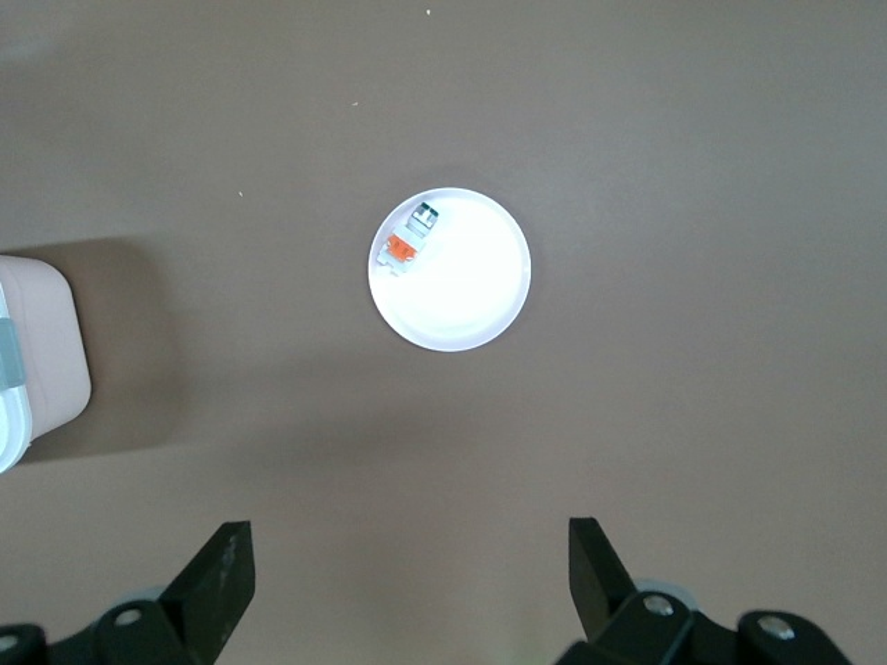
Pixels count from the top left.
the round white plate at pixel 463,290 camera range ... 0.627 metres.
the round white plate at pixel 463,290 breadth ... 0.184 metres.
